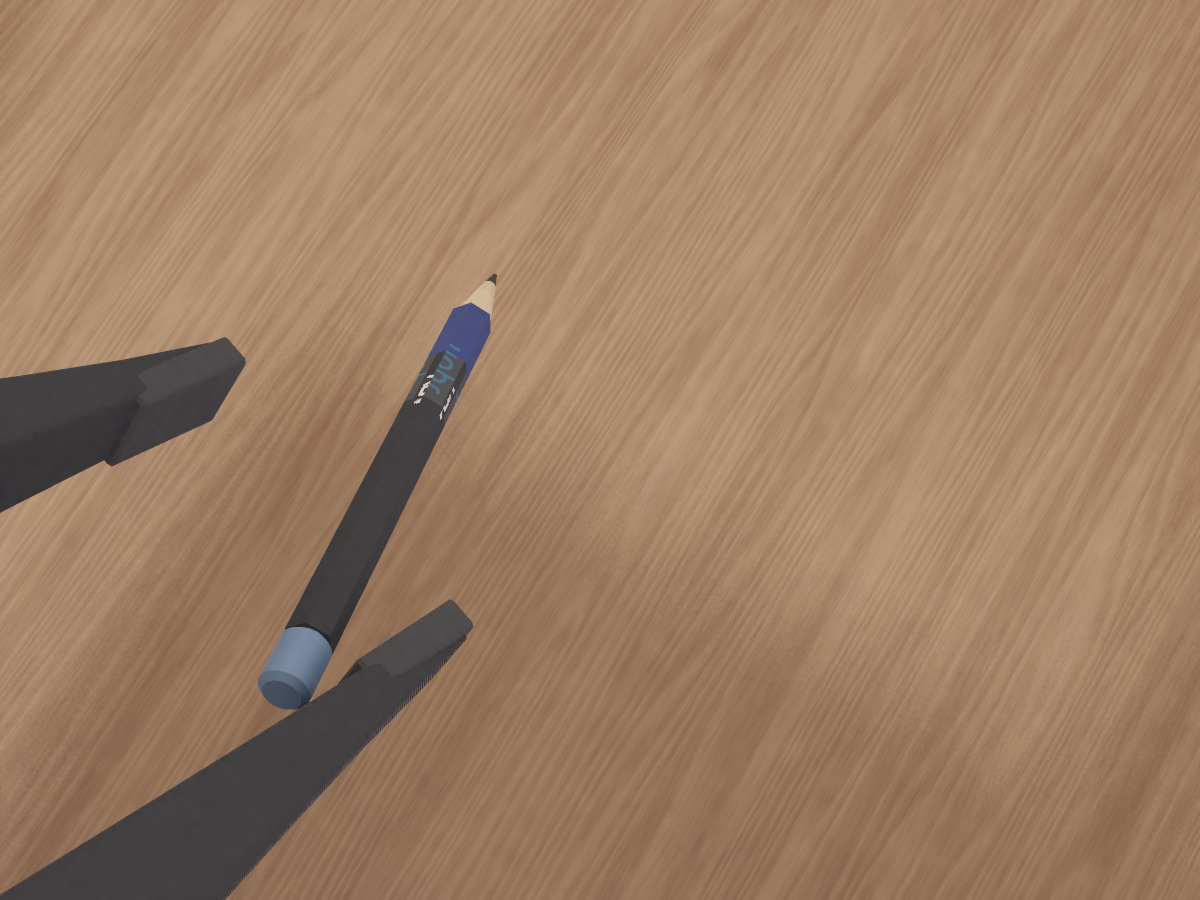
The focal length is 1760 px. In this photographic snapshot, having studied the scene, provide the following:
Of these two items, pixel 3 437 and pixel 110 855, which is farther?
pixel 3 437

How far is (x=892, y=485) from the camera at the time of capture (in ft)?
4.617

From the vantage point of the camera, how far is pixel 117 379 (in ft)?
0.821

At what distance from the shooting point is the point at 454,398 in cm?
29.3

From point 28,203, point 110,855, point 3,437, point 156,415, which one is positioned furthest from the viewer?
point 28,203

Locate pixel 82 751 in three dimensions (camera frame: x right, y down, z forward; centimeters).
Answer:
(-39.7, 23.1, 134.7)

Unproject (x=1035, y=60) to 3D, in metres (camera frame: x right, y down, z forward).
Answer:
(0.376, -0.336, 1.515)

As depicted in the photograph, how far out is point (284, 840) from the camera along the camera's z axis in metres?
1.328

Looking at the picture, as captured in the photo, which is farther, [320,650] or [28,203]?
[28,203]

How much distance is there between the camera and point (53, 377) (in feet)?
0.798

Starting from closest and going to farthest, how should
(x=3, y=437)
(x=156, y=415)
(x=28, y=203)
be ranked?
(x=3, y=437) → (x=156, y=415) → (x=28, y=203)

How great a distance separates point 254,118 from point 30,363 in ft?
0.917

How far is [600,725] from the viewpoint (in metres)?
1.353

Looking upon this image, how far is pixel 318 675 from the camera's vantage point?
9.63 inches

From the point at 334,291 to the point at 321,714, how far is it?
1247 mm

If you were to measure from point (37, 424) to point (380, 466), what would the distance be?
0.057 meters

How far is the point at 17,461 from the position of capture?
0.780 ft

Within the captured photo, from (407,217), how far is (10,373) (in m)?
0.348

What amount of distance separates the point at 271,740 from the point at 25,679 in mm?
1216

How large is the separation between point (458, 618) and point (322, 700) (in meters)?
0.029

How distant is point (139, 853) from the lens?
7.97 inches

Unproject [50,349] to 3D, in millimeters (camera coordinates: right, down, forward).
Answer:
(-450, -82, 1440)
